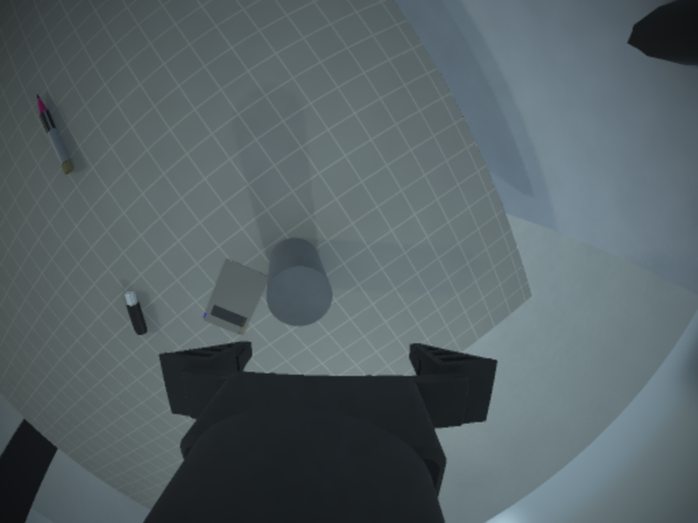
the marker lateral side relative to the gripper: left
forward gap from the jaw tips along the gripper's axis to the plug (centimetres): 14.8
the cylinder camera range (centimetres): 26.0
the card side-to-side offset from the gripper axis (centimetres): 12.1 left
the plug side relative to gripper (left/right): left
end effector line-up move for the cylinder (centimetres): 3.3 left; 1.7 up
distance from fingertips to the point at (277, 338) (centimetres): 23.4
